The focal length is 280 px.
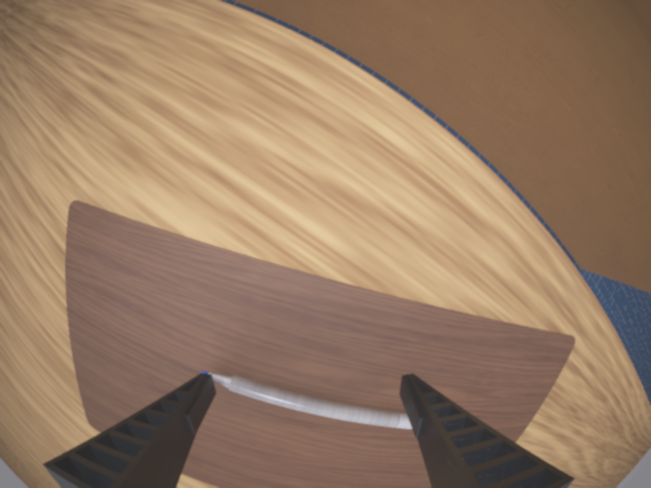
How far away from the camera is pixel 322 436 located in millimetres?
148

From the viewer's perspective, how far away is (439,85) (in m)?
0.60

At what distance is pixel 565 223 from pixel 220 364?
1.02 m

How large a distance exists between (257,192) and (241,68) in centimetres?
6.5

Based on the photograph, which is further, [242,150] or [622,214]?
[622,214]

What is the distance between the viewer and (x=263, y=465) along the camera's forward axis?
0.15m

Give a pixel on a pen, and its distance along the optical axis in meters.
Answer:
[311,403], 0.135 meters

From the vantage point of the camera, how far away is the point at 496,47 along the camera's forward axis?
1.156 feet

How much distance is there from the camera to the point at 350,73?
118 mm

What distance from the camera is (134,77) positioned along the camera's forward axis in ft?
0.38

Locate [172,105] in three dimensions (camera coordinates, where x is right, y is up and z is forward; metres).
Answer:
(-0.079, 0.072, 0.119)

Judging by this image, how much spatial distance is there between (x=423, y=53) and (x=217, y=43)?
0.59 meters

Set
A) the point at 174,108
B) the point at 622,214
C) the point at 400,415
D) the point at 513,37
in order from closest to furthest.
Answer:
the point at 174,108
the point at 400,415
the point at 513,37
the point at 622,214

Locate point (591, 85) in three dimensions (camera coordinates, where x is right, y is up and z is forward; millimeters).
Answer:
(425, 253, 255)

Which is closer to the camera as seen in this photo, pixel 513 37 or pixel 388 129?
pixel 388 129

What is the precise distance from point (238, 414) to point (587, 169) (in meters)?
0.75

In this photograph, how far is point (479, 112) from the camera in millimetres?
583

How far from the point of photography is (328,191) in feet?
0.42
